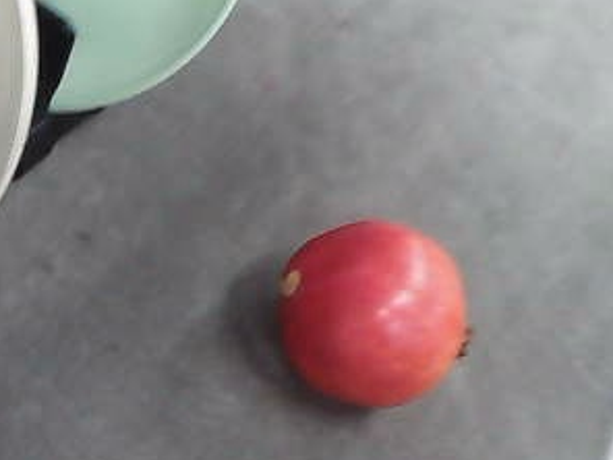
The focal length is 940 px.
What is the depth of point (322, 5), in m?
0.626
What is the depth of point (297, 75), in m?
0.568
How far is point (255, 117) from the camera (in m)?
0.530
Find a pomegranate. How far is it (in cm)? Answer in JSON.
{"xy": [371, 309], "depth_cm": 38.7}
